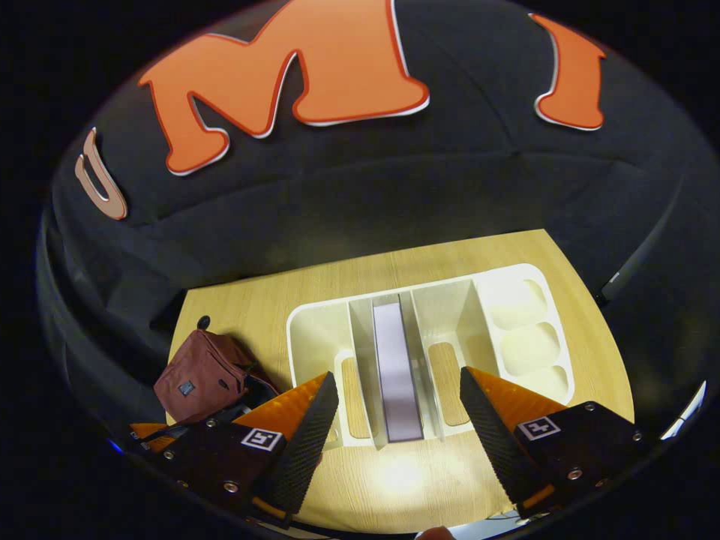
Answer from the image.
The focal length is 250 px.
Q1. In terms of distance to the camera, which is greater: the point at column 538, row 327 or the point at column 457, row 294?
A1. The point at column 457, row 294 is further.

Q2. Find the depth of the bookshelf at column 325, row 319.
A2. Depth: 32.1 cm.

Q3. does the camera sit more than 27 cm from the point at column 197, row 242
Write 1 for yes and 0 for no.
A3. 1

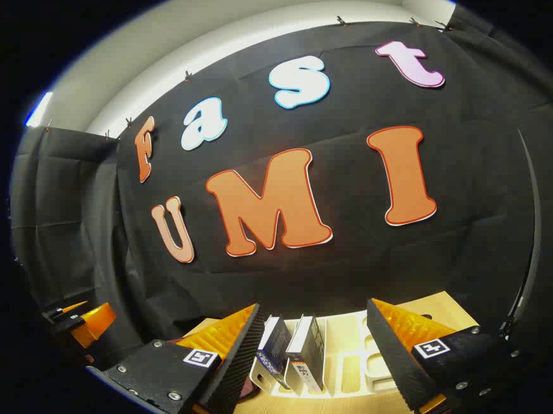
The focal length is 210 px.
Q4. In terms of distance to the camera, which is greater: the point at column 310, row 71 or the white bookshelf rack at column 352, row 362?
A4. The point at column 310, row 71 is further.

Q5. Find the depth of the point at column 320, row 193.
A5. Depth: 53.9 cm.

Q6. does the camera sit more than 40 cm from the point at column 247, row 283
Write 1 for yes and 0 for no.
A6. 1

